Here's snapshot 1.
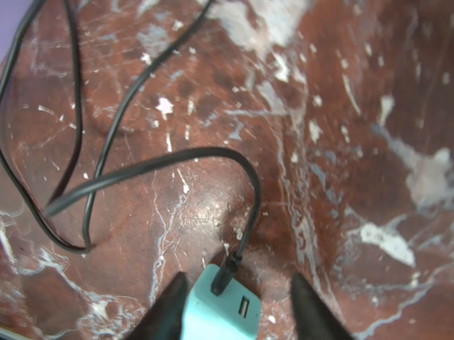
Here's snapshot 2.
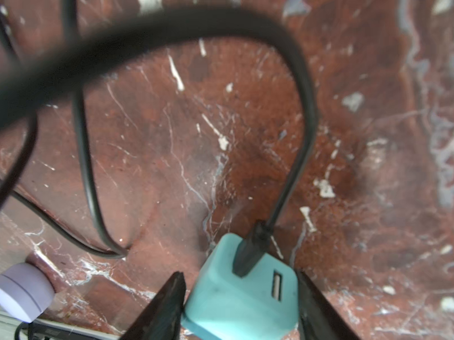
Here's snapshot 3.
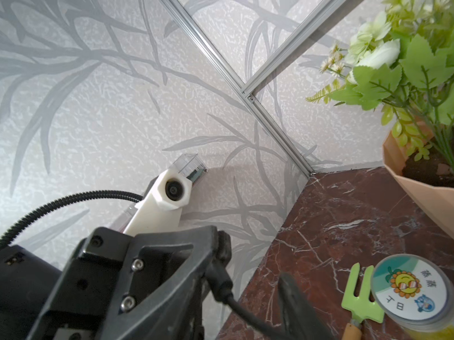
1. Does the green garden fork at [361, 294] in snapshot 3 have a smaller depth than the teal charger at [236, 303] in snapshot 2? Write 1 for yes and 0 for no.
0
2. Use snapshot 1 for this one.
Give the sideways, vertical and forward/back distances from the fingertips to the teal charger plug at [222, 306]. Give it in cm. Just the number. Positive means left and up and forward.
(0.8, -1.5, -0.3)
